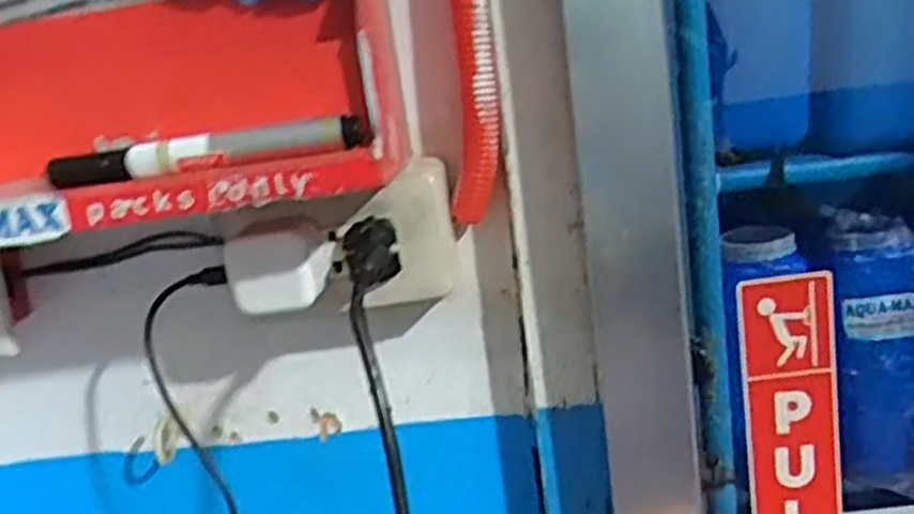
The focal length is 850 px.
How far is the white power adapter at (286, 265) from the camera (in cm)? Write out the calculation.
Edge pixels: (224, 265), (331, 265)
Real span parallel to the image plane ≈ 5.6 cm
Apparent span = 331 - 224 = 107 px
Distance = focal length · real span / apparent span = 850 · 5.6 / 107 = 44.5 cm
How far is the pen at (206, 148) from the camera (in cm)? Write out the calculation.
Edge pixels: (46, 174), (363, 128)
Real span parallel to the image plane ≈ 14.1 cm
Apparent span = √((363 - 46)² + (174 - 128)²) = 320 px
Distance = focal length · real span / apparent span = 850 · 14.1 / 320 = 37.5 cm
